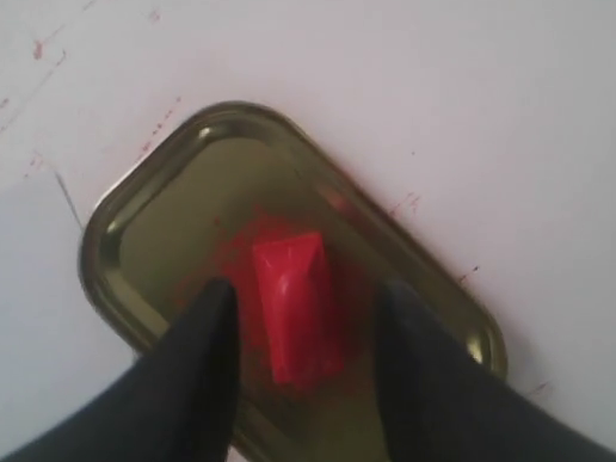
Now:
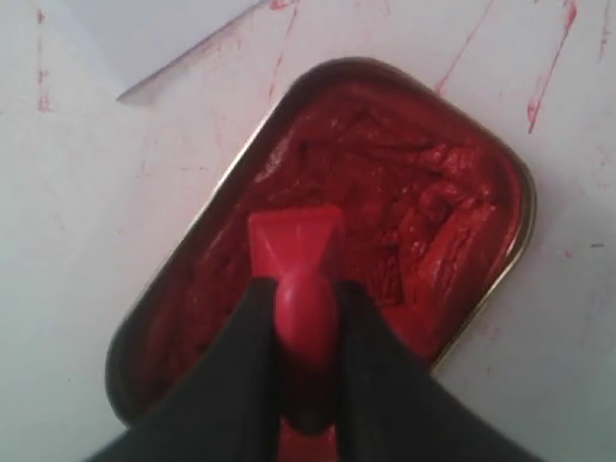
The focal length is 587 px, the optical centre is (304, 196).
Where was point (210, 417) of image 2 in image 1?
on the gripper
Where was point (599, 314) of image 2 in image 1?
out of view
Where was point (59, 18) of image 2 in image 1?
out of view
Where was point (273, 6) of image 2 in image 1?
out of view
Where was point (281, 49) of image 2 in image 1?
out of view
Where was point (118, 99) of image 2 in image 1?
out of view
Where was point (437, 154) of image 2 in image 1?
out of view
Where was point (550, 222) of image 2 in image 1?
out of view
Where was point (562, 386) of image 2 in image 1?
out of view
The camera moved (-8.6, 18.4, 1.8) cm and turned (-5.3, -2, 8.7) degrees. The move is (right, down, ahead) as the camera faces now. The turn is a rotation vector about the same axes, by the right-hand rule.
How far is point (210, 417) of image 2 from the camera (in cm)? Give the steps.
Same point in image 1: it moves with the camera, so can't triangulate
Depth by eye: about 7.3 cm
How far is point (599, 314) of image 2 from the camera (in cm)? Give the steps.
Same point in image 1: out of view, so can't triangulate
Depth by eye: about 18.7 cm
